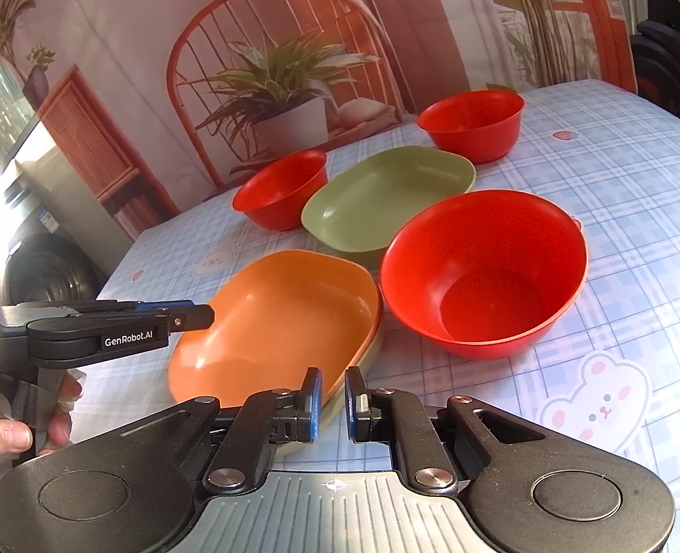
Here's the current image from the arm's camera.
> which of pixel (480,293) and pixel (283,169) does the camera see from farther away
pixel (283,169)
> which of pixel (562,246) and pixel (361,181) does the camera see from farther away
pixel (361,181)
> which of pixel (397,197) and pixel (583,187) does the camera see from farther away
pixel (397,197)
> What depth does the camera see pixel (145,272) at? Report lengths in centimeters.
49.7
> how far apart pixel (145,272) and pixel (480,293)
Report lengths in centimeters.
48.8
